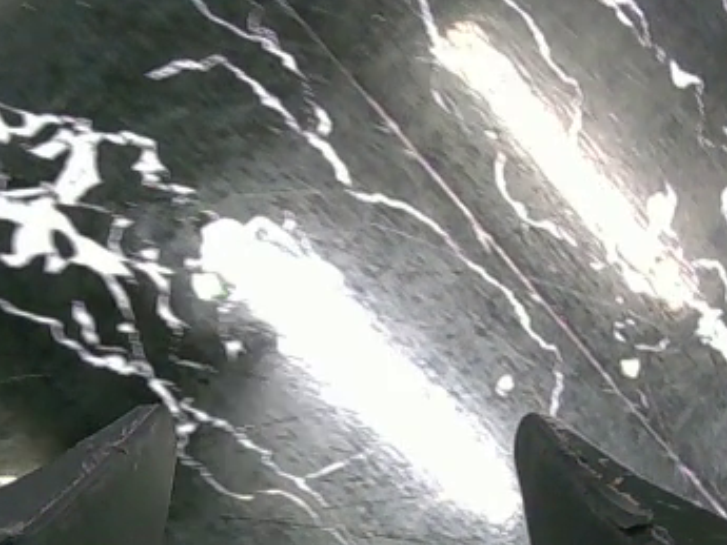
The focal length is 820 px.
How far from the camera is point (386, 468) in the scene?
261 mm

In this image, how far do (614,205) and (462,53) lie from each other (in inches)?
2.91

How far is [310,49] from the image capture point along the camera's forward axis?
251 mm

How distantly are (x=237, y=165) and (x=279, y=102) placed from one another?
23 millimetres

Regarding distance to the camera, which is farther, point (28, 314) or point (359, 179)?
point (359, 179)

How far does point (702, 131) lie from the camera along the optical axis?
29.4 centimetres

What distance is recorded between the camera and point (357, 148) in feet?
0.839

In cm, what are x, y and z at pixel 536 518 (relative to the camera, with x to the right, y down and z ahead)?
(3.0, 4.3, 14.0)

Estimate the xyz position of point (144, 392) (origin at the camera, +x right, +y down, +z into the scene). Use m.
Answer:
(-0.064, 0.035, 0.238)

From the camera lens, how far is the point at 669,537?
0.089 meters

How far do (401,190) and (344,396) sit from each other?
6.7 centimetres

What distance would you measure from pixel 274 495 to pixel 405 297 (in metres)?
0.074

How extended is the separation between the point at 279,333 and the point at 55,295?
6.5 cm

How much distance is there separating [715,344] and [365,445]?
0.137 m

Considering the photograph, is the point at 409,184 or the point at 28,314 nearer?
the point at 28,314

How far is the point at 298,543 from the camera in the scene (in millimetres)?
252

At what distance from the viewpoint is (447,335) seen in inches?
10.49

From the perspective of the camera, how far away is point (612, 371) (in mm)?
286

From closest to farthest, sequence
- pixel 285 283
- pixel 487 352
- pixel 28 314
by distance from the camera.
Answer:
pixel 28 314, pixel 285 283, pixel 487 352

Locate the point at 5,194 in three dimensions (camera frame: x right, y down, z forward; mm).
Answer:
(-98, -21, 225)

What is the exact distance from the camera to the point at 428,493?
0.872ft

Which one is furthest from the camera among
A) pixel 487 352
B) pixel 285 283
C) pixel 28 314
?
pixel 487 352

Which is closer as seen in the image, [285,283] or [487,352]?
[285,283]
